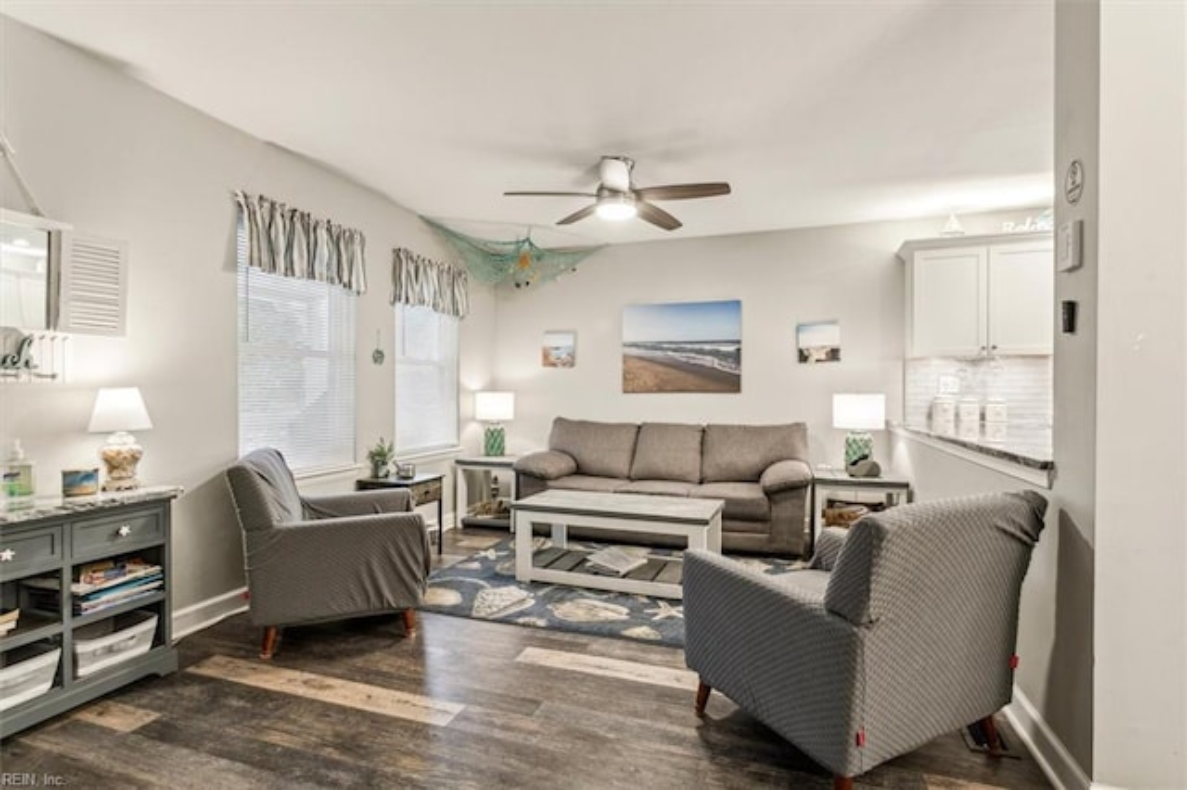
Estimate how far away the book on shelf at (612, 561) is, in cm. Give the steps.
Opposite edges: (587, 556), (645, 564)
Actual span ≈ 38.0 cm
Span in the image = √((645 − 587)² + (564 − 556)²) = 59 px
Focal length ≈ 600 px
Depth = focal length × actual span ÷ span in the image = 600 × 38.0 ÷ 59 = 386.4 cm
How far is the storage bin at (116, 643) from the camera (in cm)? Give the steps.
Opposite edges: (74, 655), (158, 624)
Actual span ≈ 36.0 cm
Span in the image = √((158 − 74)² + (655 − 624)²) = 90 px
Depth = focal length × actual span ÷ span in the image = 600 × 36.0 ÷ 90 = 240.0 cm
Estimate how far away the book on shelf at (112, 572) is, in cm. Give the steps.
Opposite edges: (75, 581), (155, 563)
Actual span ≈ 33.1 cm
Span in the image = √((155 − 75)² + (581 − 563)²) = 82 px
Depth = focal length × actual span ÷ span in the image = 600 × 33.1 ÷ 82 = 242.2 cm
